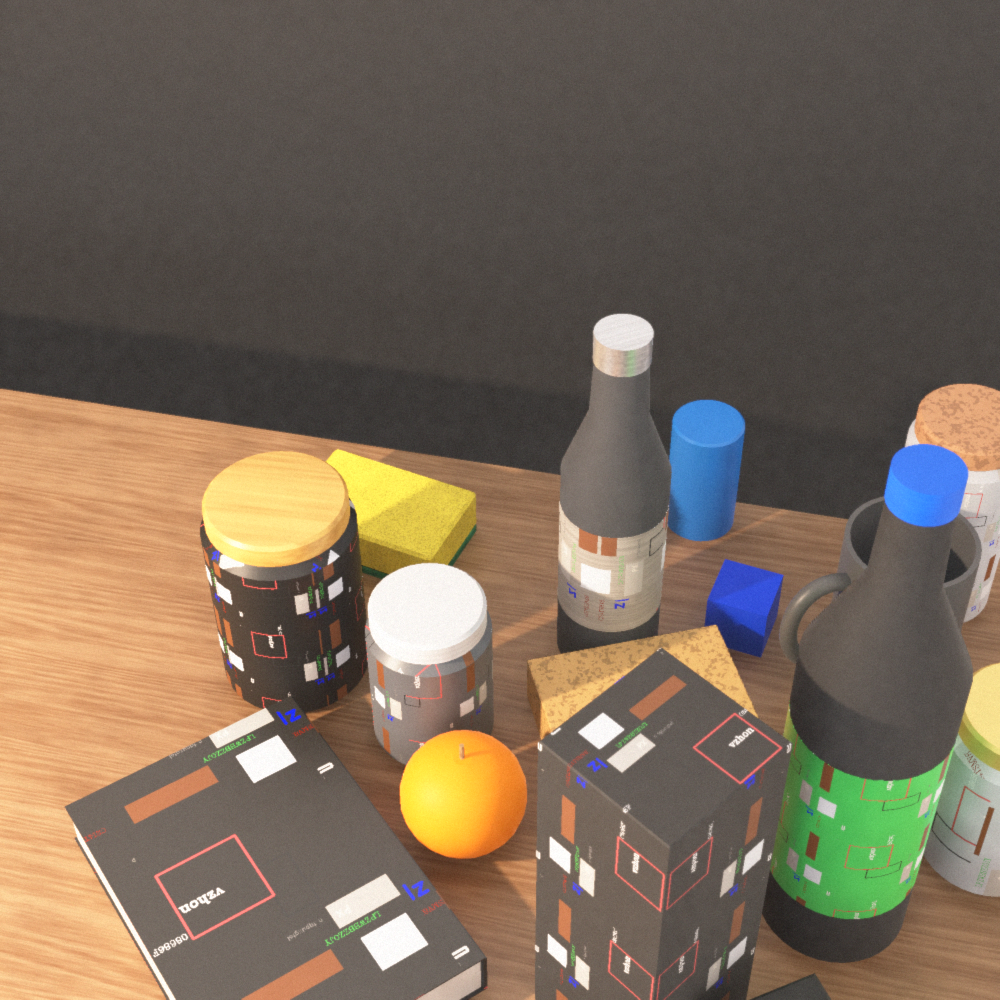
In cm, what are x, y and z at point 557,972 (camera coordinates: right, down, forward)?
(2.7, 22.3, 78.0)

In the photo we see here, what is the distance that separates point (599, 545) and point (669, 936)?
25.9 centimetres

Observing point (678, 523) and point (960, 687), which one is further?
point (678, 523)

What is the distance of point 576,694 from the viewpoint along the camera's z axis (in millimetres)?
917

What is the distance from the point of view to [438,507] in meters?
1.026

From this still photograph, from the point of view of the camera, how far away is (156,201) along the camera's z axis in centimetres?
143.3

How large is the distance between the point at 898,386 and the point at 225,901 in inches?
30.90

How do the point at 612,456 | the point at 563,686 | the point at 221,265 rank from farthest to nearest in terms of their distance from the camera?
the point at 221,265 > the point at 563,686 > the point at 612,456

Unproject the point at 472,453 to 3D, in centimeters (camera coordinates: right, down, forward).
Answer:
(-2.6, -4.3, 154.8)

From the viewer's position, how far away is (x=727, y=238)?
1323mm

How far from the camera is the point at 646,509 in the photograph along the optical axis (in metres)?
0.880

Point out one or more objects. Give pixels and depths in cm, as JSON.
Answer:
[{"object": "bottle", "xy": [613, 499], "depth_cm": 87.2}, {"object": "jar", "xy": [428, 657], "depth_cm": 85.3}]

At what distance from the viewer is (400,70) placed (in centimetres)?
128.9

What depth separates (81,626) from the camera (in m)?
1.001

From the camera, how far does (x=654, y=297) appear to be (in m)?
1.379

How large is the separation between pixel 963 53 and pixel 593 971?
736mm

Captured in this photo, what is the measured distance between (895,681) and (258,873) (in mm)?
341
